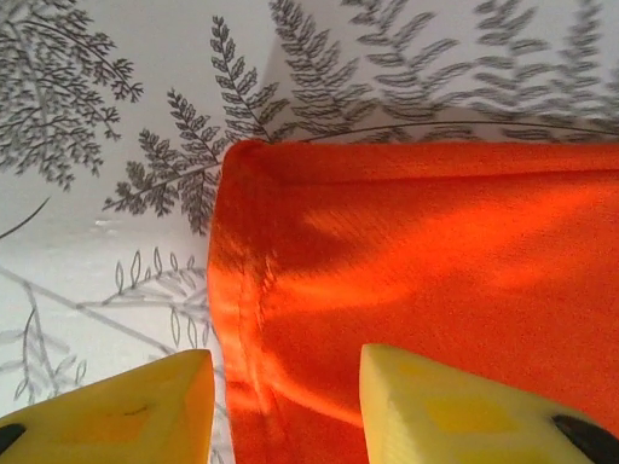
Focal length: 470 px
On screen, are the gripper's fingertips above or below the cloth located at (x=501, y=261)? below
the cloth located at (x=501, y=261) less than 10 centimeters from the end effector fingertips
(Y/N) Y
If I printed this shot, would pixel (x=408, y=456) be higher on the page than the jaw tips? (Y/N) N
